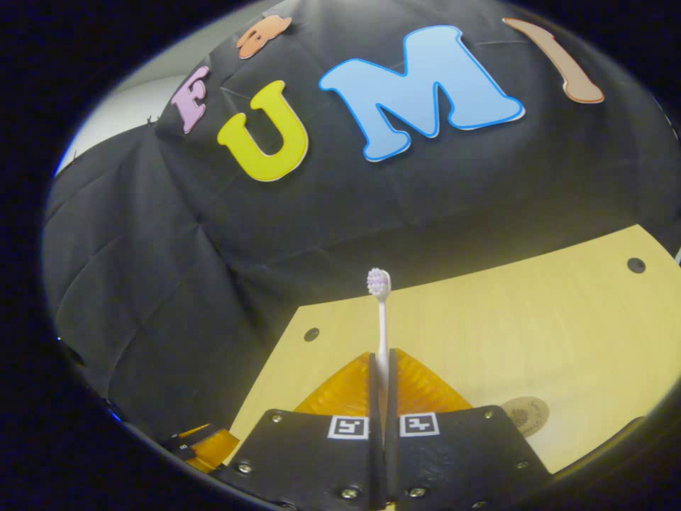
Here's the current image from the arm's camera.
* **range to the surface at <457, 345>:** 34.8 centimeters
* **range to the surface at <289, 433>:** 5.6 centimeters
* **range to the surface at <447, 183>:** 39.5 centimeters
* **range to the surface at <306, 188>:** 55.0 centimeters
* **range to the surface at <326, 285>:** 74.8 centimeters
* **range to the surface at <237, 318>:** 95.9 centimeters
